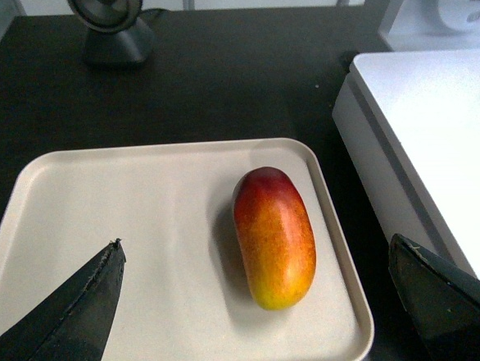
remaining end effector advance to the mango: 103 millimetres.
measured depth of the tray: 322 millimetres.
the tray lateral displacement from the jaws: Left 110 millimetres.
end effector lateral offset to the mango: Right 27 millimetres.
